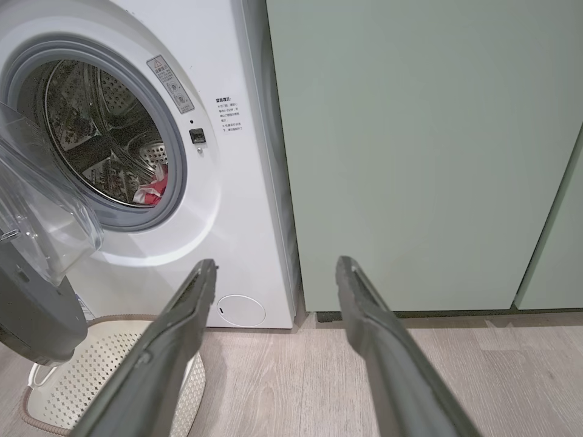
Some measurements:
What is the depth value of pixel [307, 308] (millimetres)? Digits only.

643

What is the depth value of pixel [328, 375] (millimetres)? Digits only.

609

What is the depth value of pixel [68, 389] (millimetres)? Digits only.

552

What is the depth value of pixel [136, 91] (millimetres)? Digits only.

427

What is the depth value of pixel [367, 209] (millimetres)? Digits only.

500

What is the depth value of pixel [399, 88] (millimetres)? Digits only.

399

